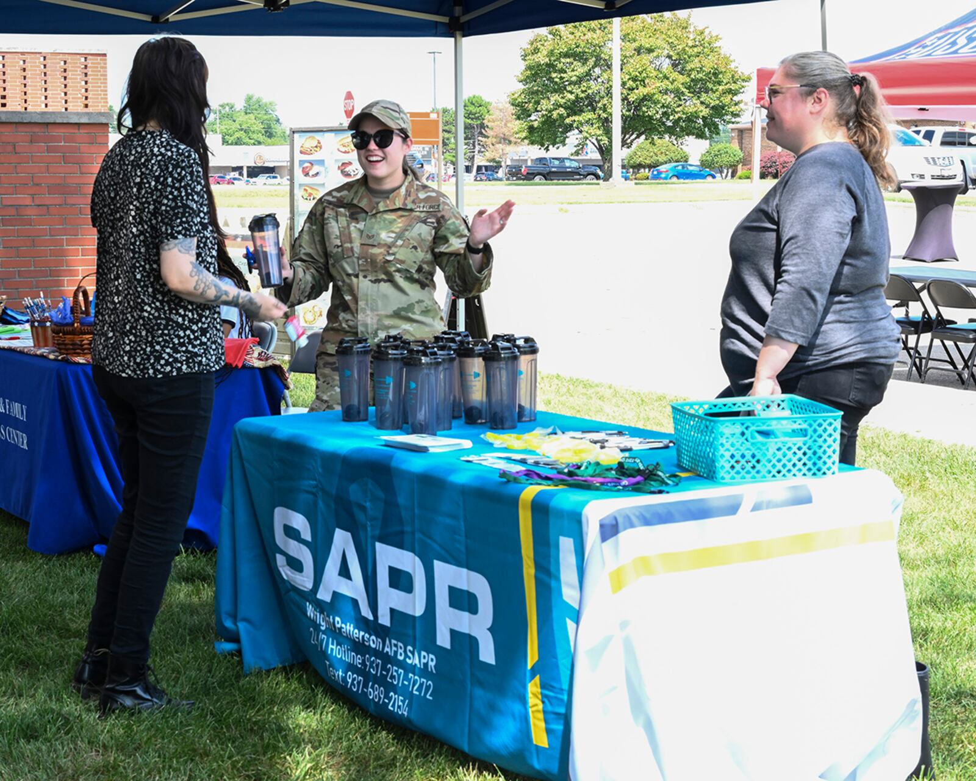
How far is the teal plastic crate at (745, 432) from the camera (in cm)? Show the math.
Edge pixels: (674, 441), (841, 431)
Real size ≈ 38.1 cm
Apparent size = sqrt((841 - 674)^2 + (441 - 431)^2) = 167 px
Focal length ≈ 1140 px
Distance from the camera = focal length * real size / apparent size = 1140 * 38.1 / 167 = 260.1 cm
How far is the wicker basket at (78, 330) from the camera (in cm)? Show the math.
Edge pixels: (85, 274), (88, 358)
Real size ≈ 35.8 cm
Apparent size = sqrt((88 - 85)^2 + (358 - 274)^2) = 84 px
Distance from the camera = focal length * real size / apparent size = 1140 * 35.8 / 84 = 485.9 cm
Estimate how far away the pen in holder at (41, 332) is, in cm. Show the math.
Edge pixels: (47, 316), (47, 348)
Real size ≈ 14.4 cm
Apparent size = 348 - 316 = 32 px
Distance from the camera = focal length * real size / apparent size = 1140 * 14.4 / 32 = 513.0 cm
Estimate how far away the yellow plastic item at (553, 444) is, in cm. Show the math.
Edge pixels: (490, 431), (615, 463)
Real size ≈ 32.9 cm
Apparent size = sqrt((615 - 490)^2 + (463 - 431)^2) = 129 px
Distance from the camera = focal length * real size / apparent size = 1140 * 32.9 / 129 = 290.7 cm
